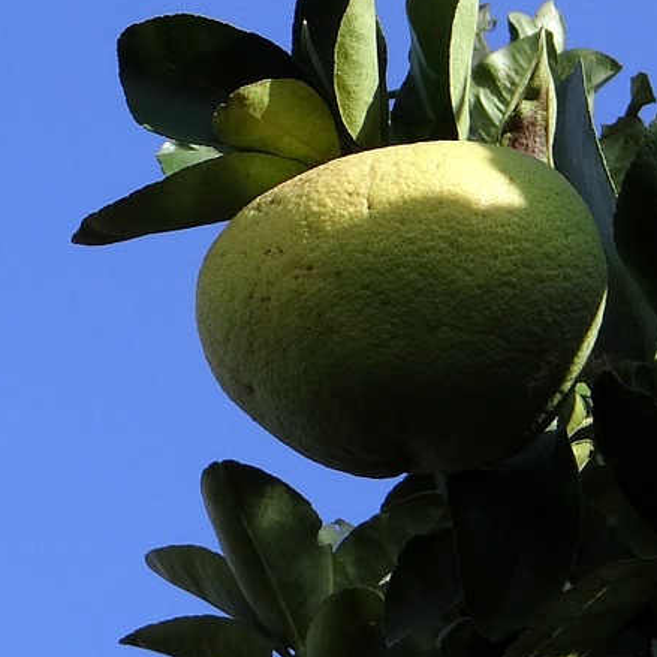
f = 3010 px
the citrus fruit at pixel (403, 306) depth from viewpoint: 93.1 cm.
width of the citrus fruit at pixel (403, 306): 12.8 cm.
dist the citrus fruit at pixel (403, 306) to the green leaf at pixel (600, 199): 12.5 cm.
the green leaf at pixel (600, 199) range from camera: 103.3 cm.
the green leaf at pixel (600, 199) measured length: 10.2 cm.
